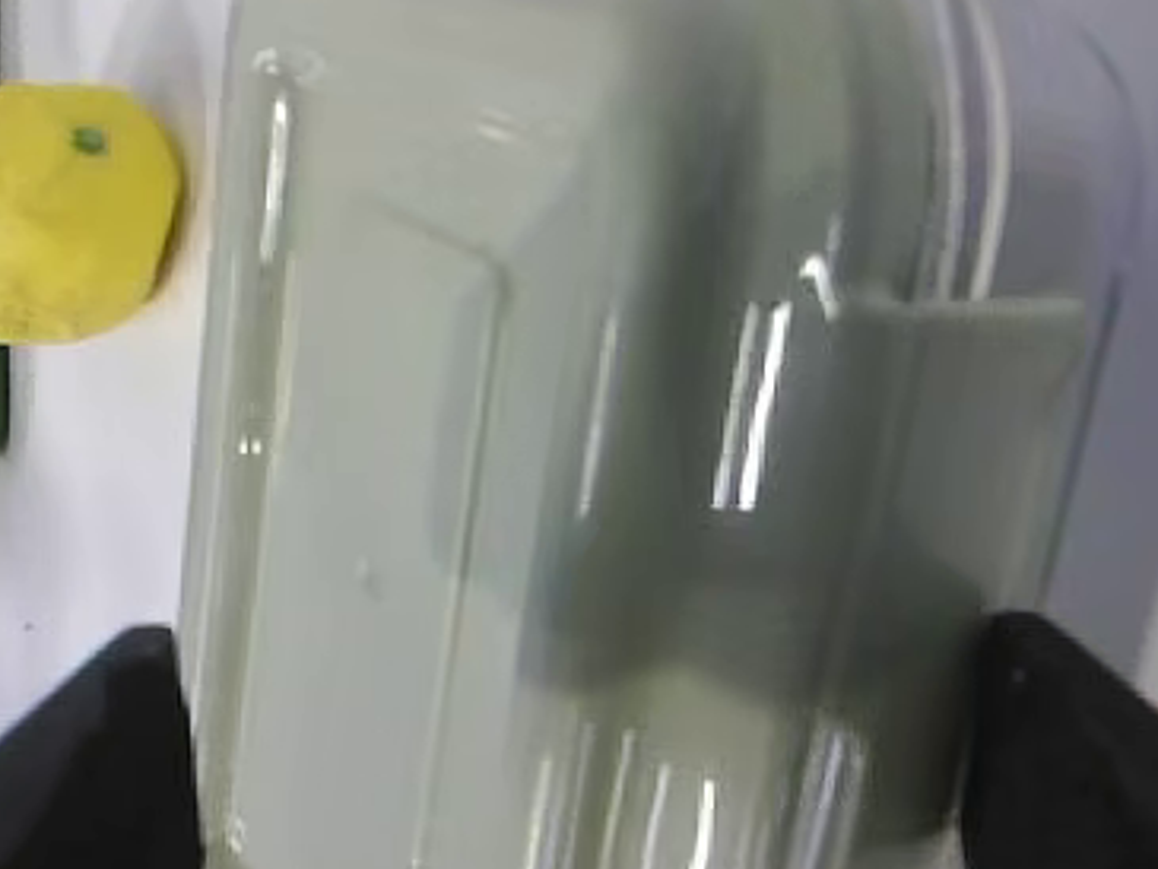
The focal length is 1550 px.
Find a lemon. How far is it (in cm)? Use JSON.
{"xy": [65, 176], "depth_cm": 29.7}
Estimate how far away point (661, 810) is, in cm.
11.9
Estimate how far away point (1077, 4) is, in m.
0.152
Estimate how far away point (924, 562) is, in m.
0.113
